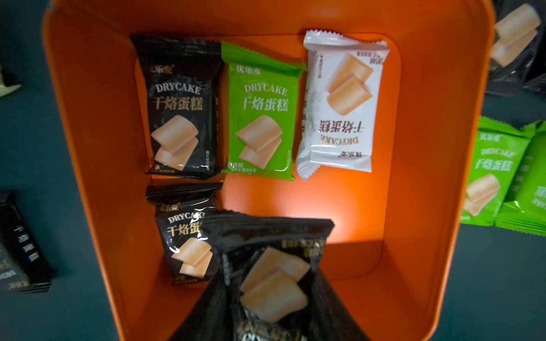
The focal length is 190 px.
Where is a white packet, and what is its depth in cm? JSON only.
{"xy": [345, 62], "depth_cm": 11.5}
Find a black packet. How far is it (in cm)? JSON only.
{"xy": [181, 64], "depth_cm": 11.5}
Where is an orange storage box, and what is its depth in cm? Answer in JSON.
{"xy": [393, 209], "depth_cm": 14.2}
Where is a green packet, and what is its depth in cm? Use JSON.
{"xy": [264, 87], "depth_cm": 11.9}
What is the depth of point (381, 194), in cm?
14.9
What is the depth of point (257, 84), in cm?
11.8
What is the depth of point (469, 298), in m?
0.177
